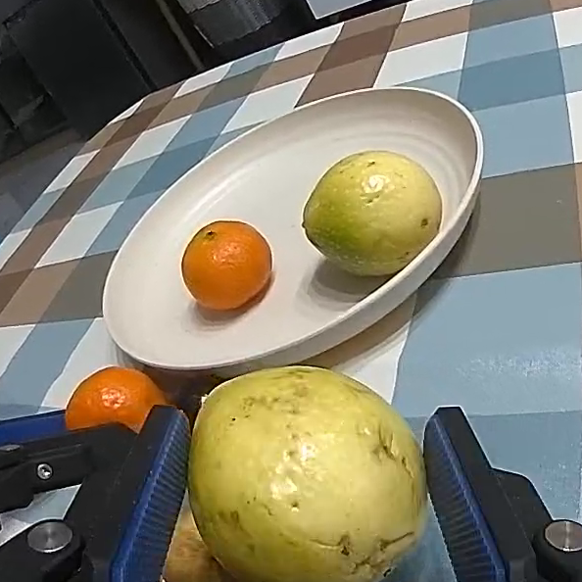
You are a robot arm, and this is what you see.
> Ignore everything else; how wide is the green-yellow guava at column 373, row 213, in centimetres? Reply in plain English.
To grasp the green-yellow guava at column 373, row 213, the gripper must open about 5.1 cm.
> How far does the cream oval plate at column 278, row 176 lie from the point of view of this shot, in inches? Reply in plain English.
The estimated depth of the cream oval plate at column 278, row 176 from the camera is 13.6 in.
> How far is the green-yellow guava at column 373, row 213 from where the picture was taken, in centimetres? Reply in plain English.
The green-yellow guava at column 373, row 213 is at a depth of 21.6 cm.
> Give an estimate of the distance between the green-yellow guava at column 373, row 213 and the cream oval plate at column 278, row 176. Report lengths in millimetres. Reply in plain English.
The 3D distance between the green-yellow guava at column 373, row 213 and the cream oval plate at column 278, row 176 comes to 140 mm.
